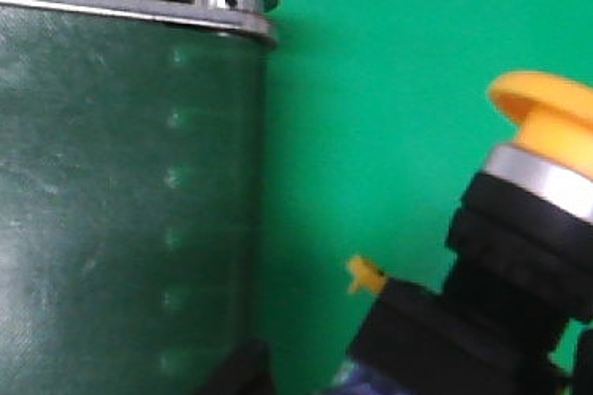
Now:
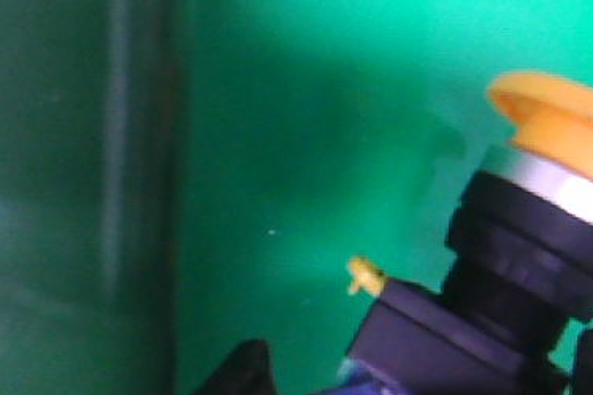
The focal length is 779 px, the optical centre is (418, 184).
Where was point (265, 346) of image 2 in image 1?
on the gripper
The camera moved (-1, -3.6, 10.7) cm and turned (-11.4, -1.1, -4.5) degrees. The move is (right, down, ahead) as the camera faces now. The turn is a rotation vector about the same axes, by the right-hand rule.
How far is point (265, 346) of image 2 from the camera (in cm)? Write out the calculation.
In image 1: it moves with the camera, so can't triangulate
Depth by eye ≈ 10.8 cm
